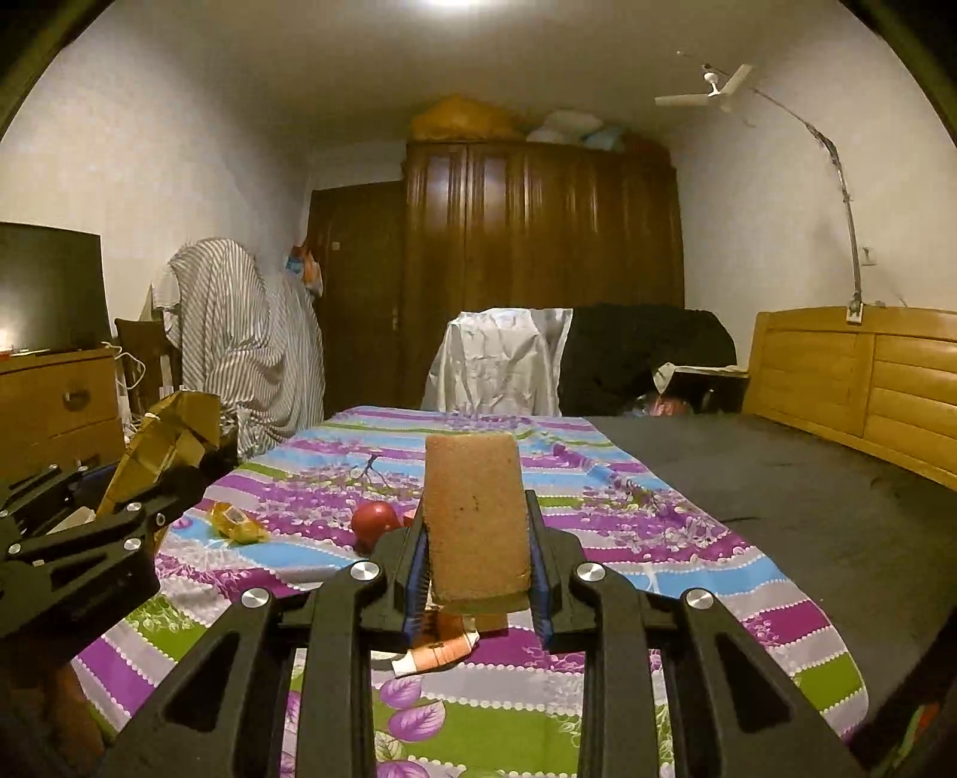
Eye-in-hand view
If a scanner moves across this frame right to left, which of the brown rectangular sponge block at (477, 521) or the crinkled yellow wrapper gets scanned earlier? The brown rectangular sponge block
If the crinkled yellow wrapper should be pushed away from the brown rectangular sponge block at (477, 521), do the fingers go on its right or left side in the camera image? Right
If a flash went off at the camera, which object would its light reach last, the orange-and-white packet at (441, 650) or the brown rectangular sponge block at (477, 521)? The orange-and-white packet
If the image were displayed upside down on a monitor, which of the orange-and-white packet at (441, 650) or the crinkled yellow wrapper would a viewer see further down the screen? The crinkled yellow wrapper
